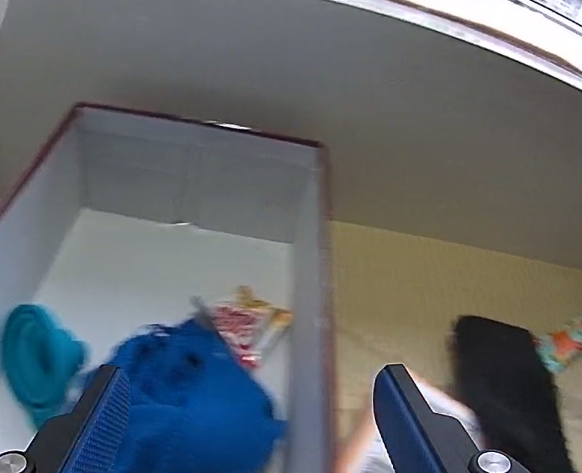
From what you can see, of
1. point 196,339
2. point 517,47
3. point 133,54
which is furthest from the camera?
point 517,47

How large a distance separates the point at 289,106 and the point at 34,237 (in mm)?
207

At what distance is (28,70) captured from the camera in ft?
1.014

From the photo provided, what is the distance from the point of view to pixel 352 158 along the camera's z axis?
0.374 meters

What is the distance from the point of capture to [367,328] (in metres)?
0.332

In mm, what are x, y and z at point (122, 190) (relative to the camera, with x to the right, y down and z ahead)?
(-133, -38, 348)

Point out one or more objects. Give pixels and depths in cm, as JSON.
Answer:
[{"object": "red-orange snack packet", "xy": [249, 327], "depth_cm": 29.9}, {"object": "crumpled blue knitted cloth", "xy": [187, 450], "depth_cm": 19.7}, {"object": "teal folded funnel", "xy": [36, 361], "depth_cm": 22.1}]

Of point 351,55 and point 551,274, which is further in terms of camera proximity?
point 551,274

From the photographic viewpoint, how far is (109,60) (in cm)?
31.2

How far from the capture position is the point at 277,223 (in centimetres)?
36.9

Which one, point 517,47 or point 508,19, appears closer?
point 517,47

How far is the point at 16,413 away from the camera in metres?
0.221

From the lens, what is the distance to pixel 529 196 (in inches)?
15.59

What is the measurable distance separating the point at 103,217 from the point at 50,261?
6.6 cm

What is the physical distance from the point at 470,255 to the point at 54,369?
14.64 inches

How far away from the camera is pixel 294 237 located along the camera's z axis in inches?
14.64

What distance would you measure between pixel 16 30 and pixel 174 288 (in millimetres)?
239

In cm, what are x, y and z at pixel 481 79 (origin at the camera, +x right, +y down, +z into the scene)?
(15.0, -12.2, 32.3)
